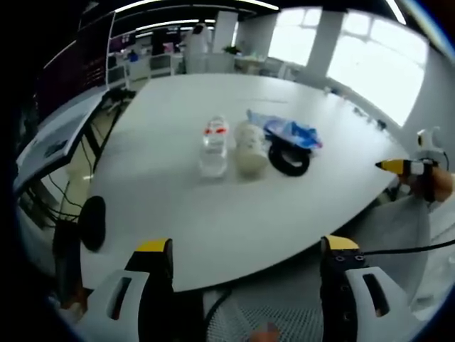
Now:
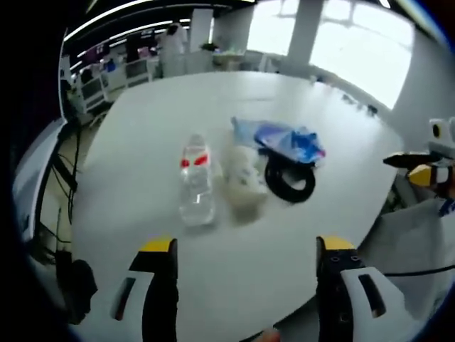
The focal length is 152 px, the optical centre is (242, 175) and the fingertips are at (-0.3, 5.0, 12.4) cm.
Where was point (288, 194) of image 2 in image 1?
[286, 169]
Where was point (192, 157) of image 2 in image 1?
[214, 127]
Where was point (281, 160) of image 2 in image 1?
[283, 143]
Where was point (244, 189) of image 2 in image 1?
[250, 152]
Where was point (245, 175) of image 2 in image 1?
[252, 143]
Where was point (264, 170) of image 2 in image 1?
[268, 150]
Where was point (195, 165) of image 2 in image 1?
[216, 133]
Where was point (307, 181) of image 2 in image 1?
[303, 163]
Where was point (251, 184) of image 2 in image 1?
[256, 149]
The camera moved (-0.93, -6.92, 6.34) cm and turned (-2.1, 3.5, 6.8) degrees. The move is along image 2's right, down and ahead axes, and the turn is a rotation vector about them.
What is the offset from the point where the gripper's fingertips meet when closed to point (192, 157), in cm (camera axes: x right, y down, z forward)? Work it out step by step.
Same point in image 1: (214, 127)
Lens distortion: small
Without the rotation = (214, 127) rotated by (2.1, -3.5, -6.8) degrees = (198, 124)
Disparity in y = 124 − 157 = -33 px
Pixels from centre = 124 − 175 = -51 px
Depth = (focal length × move down − pixels from centre × move ahead) ÷ disparity = (152 × (-6.92) − (-51) × 6.34) ÷ (-33) = (-1051.84 − (-323.34)) ÷ (-33) = -728.5 ÷ (-33) = 22.1 cm
Right of the camera ≈ -7.6 cm
Down from the camera ≈ -2.8 cm
From the fingertips = (right, down, depth) − fingertips = (-7.6, -2.8, 22.1) − (-0.3, 5.0, 12.4) = (-7.3, -7.8, 9.7) cm
Would the fingertips close on that exact spot? no
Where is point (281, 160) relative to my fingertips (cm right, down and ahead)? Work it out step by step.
Same point in image 1: (283, 143)
Lens distortion: small
Without the rotation = (283, 143) rotated by (2.1, -3.5, -6.8) degrees = (269, 134)
Disparity in y = 134 − 160 = -26 px
Pixels from centre = 134 − 175 = -41 px
Depth = (focal length × move down − pixels from centre × move ahead) ÷ disparity = (152 × (-6.92) − (-41) × 6.34) ÷ (-26) = (-1051.84 − (-259.94)) ÷ (-26) = -791.9 ÷ (-26) = 30.5 cm
Right of the camera ≈ 8.1 cm
Down from the camera ≈ -3.0 cm
From the fingertips = (right, down, depth) − fingertips = (8.1, -3.0, 30.5) − (-0.3, 5.0, 12.4) = (8.4, -8.0, 18.1) cm
Would the fingertips close on that exact spot? no
